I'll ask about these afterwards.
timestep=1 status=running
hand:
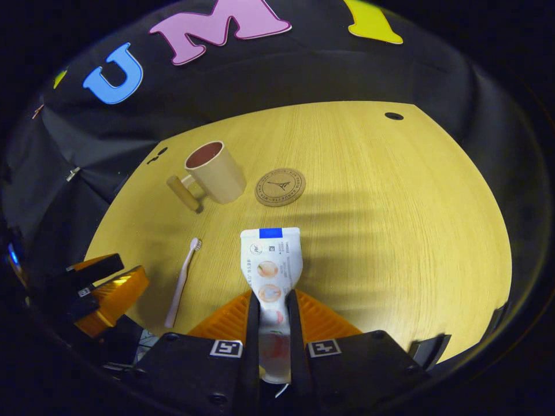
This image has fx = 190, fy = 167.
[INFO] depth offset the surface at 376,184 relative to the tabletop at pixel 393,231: 0.057 meters
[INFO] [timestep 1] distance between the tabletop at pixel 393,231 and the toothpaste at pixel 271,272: 0.186 meters
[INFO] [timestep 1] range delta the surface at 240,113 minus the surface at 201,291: 0.387 meters
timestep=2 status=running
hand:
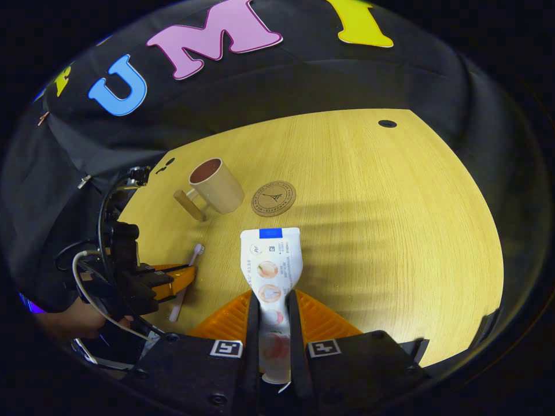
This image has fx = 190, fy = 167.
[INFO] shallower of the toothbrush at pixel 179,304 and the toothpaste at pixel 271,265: the toothpaste
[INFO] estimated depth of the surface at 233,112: 0.618 meters
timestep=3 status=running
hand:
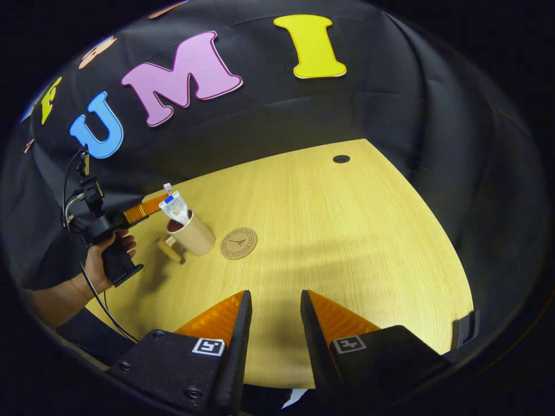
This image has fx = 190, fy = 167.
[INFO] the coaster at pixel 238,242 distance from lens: 0.406 meters
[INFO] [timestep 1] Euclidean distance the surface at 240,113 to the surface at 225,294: 0.685 meters
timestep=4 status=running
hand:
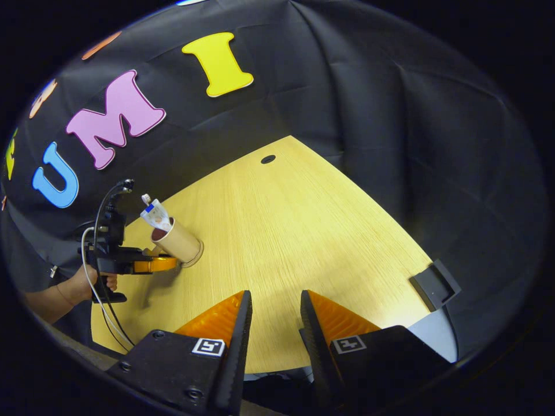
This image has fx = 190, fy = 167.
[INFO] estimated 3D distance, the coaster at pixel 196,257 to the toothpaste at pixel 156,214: 0.154 meters
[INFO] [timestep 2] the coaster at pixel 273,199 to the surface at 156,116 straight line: 0.715 meters
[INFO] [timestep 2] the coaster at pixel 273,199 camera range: 0.366 meters
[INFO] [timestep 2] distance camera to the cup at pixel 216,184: 0.334 meters
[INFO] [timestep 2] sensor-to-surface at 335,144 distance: 0.426 meters
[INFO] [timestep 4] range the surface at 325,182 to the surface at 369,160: 0.366 meters
